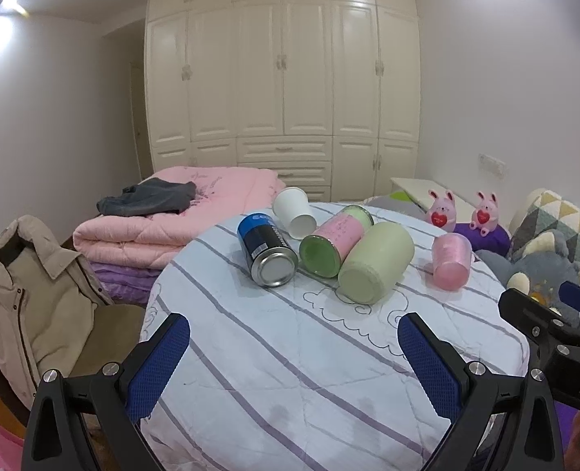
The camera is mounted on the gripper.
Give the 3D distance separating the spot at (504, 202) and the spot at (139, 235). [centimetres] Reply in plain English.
The distance from the spot at (504, 202) to the spot at (139, 235) is 176.7 centimetres.
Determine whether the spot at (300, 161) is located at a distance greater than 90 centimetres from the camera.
Yes.
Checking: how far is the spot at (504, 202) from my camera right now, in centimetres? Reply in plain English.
The spot at (504, 202) lies at roughly 98.7 centimetres from the camera.
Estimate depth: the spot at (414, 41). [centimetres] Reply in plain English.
Looking through the camera, the spot at (414, 41) is about 149.5 centimetres away.
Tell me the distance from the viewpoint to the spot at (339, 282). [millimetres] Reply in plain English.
The depth of the spot at (339, 282) is 308 millimetres.
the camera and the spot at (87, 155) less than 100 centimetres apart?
No.
